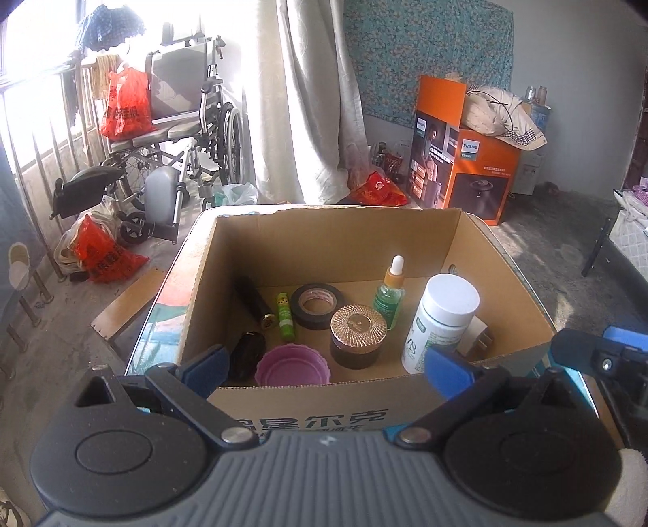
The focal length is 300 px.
Q: between the spot at x=242, y=358 and the spot at x=514, y=235 which is further from camera
A: The spot at x=514, y=235.
Q: Tell me by how much the spot at x=549, y=239 is farther from the camera than the spot at x=68, y=226. Roughly is fine.
A: 0.4 meters.
Q: How far away does the spot at x=343, y=219 sit from the point where this was shot? Roughly is fine.
A: 0.4 meters.
Q: In this picture, how far from the camera is the spot at x=459, y=205? Roughly is fine.
A: 1.4 meters.
Q: Checking: how far is the spot at x=128, y=249 from my camera right now? Roughly is fine.
A: 1.3 meters.
Q: If you measured straight from the spot at x=343, y=219 to the spot at x=514, y=235 with a ruler, what would you get? Roughly is fine.
A: 1.5 meters.
